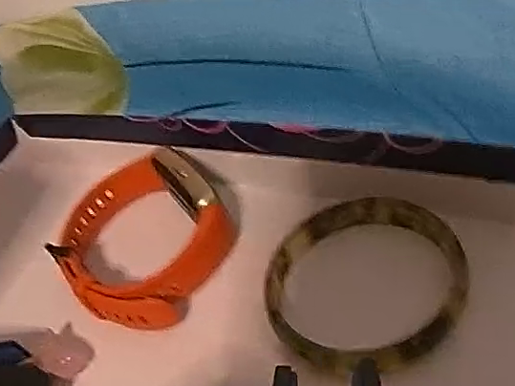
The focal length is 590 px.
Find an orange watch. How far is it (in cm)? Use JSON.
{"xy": [158, 300], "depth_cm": 17.7}
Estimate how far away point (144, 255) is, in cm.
20.8
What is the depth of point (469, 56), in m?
0.21
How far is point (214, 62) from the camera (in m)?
0.27
